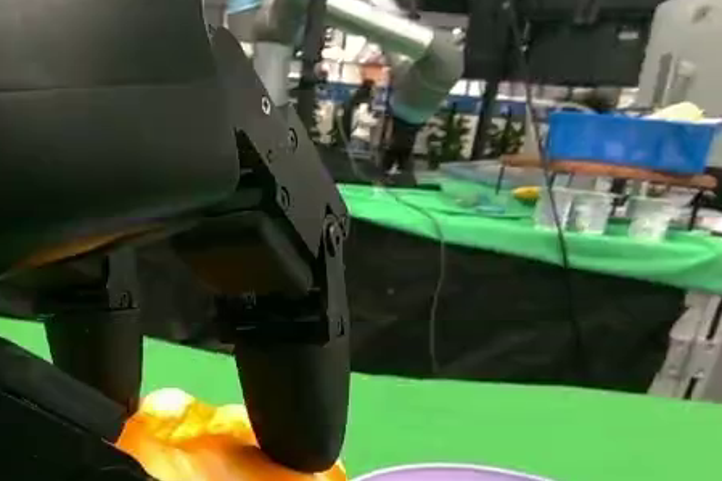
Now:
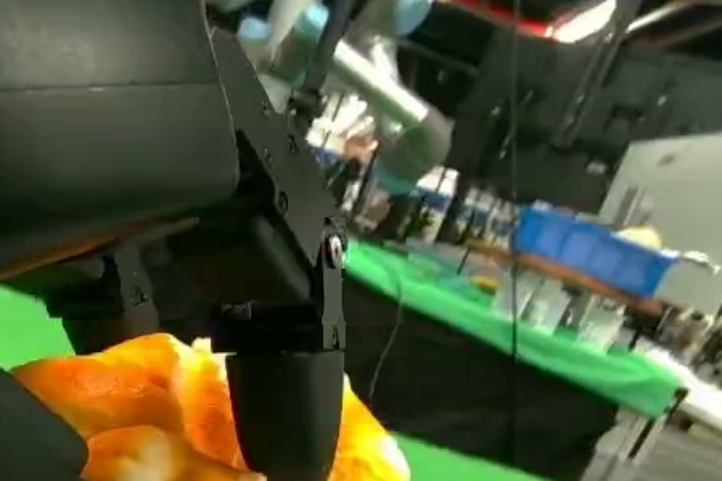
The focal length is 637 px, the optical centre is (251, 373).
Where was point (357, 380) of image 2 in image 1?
[413, 322]
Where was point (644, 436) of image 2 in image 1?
[719, 315]
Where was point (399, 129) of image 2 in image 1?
[407, 59]
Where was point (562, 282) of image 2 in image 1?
[604, 176]
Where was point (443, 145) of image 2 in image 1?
[456, 64]
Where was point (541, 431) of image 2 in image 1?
[609, 333]
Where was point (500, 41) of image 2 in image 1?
out of view
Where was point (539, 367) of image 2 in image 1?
[594, 271]
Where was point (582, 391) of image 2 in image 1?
[644, 284]
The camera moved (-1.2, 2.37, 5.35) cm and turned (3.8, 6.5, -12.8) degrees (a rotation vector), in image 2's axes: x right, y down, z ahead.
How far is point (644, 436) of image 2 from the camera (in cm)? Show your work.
Same point in image 1: (719, 315)
Lens distortion: too large to triangulate
Depth by eye: about 94.0 cm
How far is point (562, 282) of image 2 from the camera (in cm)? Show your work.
Same point in image 1: (604, 176)
Lens distortion: small
Without the rotation = (604, 176) rotated by (-3.8, -6.5, 12.8) degrees = (538, 300)
Shift in x = 538 - 562 = -24 px
Pixels from centre = 538 - 251 = 287 px
Depth = (focal length * move right - pixels from centre * move ahead) / shift = (637 * (-1.2) - 287 * 5.35) / (-24) = (-764.4 - 1535.45) / (-24) = -2299.85 / (-24) = 95.8 cm
